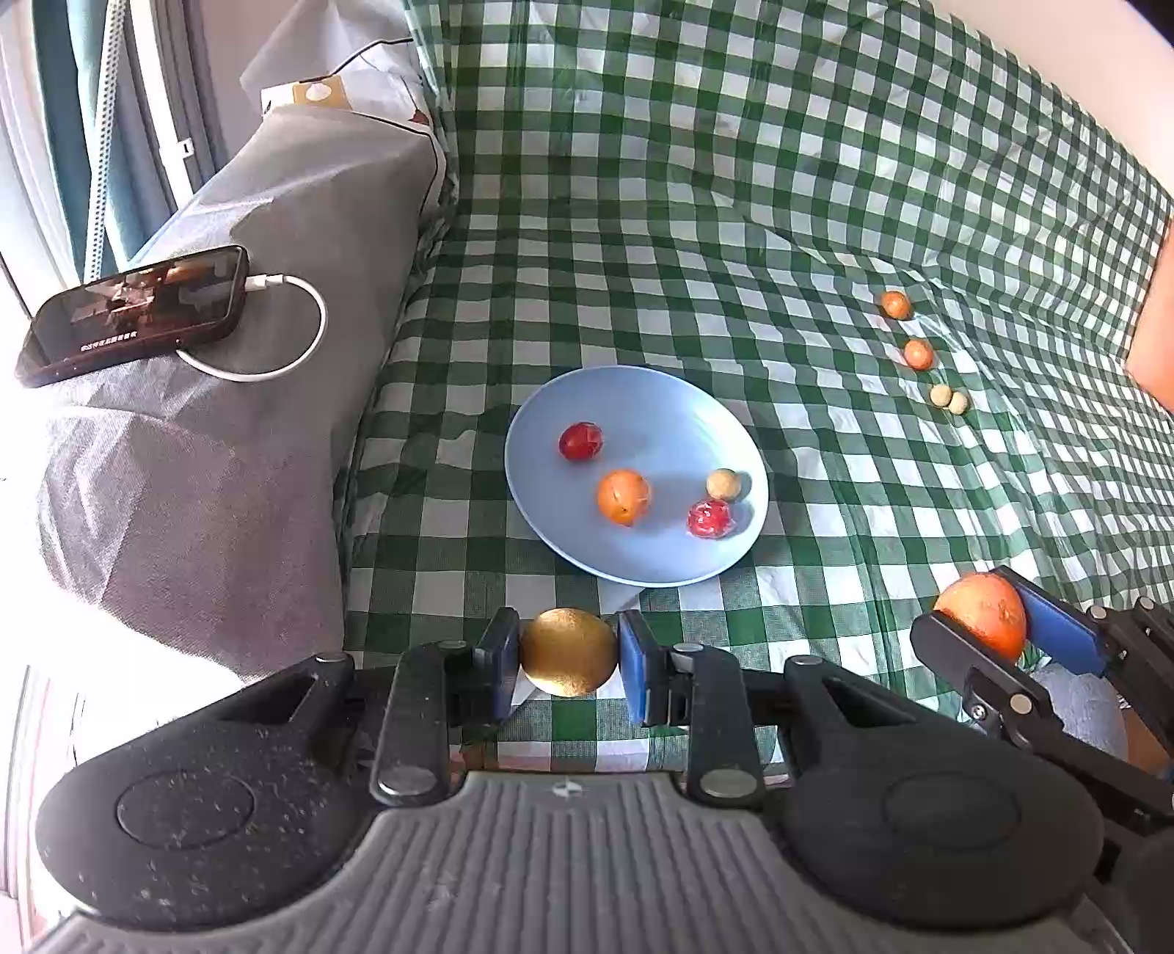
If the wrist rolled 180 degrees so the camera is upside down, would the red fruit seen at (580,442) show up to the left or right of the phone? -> Left
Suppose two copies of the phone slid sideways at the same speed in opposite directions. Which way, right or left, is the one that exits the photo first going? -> Left
